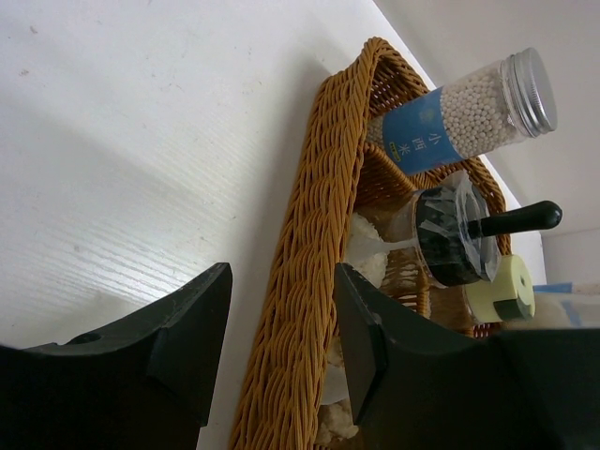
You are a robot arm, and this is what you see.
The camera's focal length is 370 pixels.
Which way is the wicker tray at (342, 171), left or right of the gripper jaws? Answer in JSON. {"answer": "right"}
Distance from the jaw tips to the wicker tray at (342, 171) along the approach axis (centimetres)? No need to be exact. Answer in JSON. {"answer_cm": 9}
